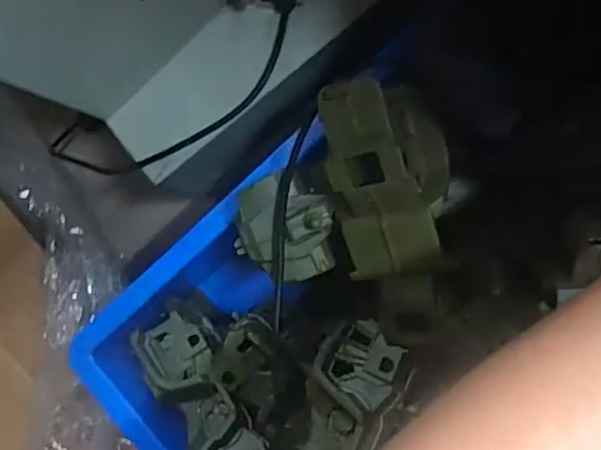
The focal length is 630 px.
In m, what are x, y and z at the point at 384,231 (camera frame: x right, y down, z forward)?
(0.054, 0.004, 0.405)

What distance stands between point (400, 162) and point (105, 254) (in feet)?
1.326

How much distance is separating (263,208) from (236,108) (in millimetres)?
121

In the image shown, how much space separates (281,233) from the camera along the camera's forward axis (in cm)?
43.9

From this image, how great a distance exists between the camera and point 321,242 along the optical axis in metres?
0.446

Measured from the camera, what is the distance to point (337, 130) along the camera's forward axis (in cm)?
38.7

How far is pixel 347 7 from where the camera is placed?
538 mm

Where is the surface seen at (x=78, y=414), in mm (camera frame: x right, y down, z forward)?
(-240, 205, 677)

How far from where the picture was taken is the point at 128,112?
1.749 feet

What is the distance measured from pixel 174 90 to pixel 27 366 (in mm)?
381

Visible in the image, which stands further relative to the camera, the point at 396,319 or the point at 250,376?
the point at 250,376

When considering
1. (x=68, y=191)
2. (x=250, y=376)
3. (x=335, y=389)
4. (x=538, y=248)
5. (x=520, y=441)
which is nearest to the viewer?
(x=520, y=441)

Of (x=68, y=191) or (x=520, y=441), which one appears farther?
(x=68, y=191)

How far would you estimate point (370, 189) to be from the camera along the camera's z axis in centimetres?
39.3

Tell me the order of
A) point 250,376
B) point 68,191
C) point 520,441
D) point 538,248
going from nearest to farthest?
point 520,441 < point 538,248 < point 250,376 < point 68,191

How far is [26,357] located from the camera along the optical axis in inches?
27.63

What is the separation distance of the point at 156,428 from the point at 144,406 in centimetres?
1.9

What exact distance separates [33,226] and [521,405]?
64.1 cm

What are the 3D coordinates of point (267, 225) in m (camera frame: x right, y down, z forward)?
(-0.023, 0.000, 0.447)

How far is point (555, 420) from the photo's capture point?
177mm

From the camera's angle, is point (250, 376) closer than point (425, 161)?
No

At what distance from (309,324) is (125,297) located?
15.1 cm

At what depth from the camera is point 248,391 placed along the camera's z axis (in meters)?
0.486
